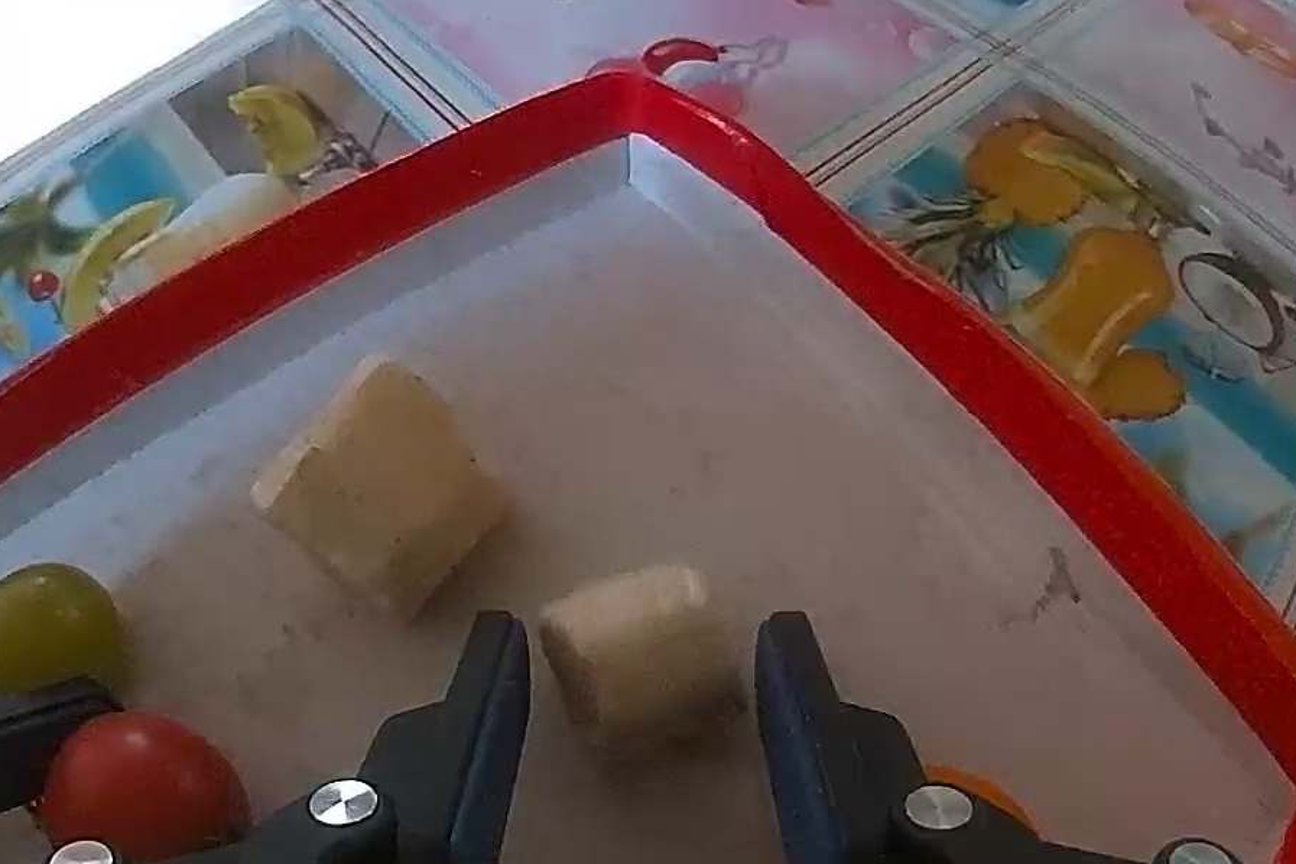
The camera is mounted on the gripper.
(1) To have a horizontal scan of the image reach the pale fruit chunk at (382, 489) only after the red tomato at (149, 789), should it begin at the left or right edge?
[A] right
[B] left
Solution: [B]
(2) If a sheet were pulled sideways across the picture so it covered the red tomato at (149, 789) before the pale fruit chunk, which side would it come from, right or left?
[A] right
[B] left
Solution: [B]
